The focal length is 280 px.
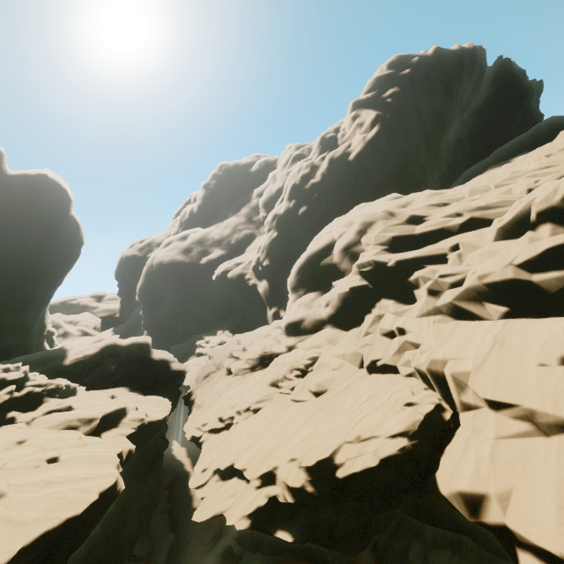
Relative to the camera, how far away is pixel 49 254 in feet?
112

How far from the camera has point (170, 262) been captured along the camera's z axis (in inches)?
2753

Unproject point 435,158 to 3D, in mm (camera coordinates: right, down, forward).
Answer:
(22102, -17796, 40531)

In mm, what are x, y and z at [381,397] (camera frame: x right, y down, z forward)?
(4254, 4935, 12102)

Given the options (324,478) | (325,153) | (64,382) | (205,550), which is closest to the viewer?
(324,478)

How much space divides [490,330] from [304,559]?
16.3m

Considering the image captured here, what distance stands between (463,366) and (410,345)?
4137 mm

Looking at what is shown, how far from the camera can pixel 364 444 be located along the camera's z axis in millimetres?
9414

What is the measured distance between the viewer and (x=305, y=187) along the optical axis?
146ft

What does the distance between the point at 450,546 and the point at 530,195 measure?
16.4m

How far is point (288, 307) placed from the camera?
97.3ft

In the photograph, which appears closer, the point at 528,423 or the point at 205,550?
the point at 528,423

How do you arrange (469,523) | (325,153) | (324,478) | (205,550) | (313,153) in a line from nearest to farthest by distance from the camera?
(324,478) < (469,523) < (205,550) < (325,153) < (313,153)

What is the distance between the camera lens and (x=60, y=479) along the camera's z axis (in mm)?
8789

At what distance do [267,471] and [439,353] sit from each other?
8.12 m

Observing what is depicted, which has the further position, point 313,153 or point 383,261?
point 313,153

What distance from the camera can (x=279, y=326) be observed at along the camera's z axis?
29.4 meters

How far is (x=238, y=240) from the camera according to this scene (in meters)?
67.9

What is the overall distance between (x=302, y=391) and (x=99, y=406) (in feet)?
37.2

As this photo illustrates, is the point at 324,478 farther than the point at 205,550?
No

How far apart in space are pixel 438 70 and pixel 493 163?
19674 millimetres

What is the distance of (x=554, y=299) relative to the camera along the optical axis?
10.6 meters

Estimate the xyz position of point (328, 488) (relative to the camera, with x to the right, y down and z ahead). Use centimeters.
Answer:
(151, 676, 923)
